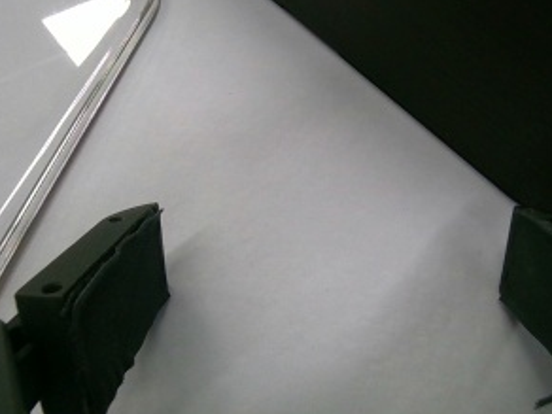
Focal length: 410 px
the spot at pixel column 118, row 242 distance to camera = 75 millimetres
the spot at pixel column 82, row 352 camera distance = 62 millimetres
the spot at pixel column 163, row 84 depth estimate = 136 millimetres
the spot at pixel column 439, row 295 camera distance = 100 millimetres
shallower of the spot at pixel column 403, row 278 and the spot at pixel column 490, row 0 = The spot at pixel column 490, row 0
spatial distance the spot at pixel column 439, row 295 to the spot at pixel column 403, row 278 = 10 millimetres
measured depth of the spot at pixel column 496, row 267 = 103 millimetres
